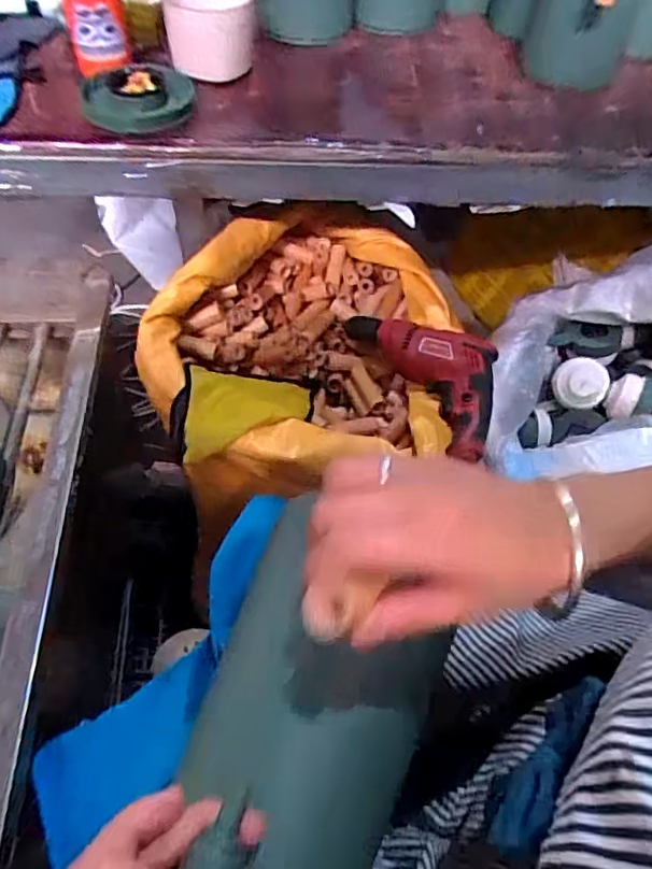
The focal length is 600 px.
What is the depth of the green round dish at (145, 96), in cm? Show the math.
Endpoints: (81, 105), (196, 95)
Physical size ≈ 13.5 cm
Apparent size = sqrt((196 - 81)^2 + (105 - 95)^2) = 115 px
Depth = focal length * physical size / apparent size = 600 * 13.5 / 115 = 70.4 cm
